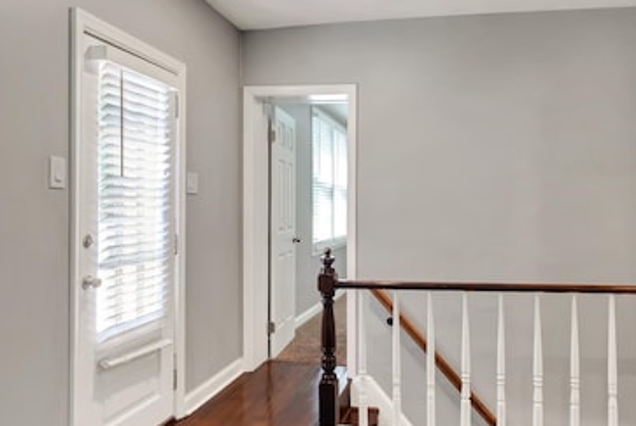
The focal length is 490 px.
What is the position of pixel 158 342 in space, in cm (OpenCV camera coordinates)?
(-81, 68, 273)

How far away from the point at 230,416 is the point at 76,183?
1.55m

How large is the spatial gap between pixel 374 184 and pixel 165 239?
1379 mm

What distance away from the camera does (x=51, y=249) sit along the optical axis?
81.9 inches

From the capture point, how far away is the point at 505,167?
3140 millimetres

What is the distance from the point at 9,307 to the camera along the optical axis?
190 cm

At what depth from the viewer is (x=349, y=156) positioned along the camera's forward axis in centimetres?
345

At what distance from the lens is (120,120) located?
2463 millimetres

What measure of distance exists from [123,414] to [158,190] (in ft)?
3.65

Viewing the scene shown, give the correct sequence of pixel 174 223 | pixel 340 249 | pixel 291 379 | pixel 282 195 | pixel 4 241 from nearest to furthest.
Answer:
1. pixel 4 241
2. pixel 174 223
3. pixel 291 379
4. pixel 282 195
5. pixel 340 249

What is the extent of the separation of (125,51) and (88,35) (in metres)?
0.23

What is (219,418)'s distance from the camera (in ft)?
9.50

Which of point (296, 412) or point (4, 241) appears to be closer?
point (4, 241)

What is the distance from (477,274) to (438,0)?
5.81ft

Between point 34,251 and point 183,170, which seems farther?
point 183,170

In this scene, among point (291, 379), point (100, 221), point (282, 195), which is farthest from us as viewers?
point (282, 195)

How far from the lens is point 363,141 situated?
3.41 metres

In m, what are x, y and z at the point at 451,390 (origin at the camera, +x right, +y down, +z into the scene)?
(0.91, 1.20, 3.24)

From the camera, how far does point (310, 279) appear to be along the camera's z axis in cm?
538

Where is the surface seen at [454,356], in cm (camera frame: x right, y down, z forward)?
(93, 97, 322)

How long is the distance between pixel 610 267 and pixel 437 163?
4.31 feet

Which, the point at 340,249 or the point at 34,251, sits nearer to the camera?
the point at 34,251

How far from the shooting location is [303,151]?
5132mm
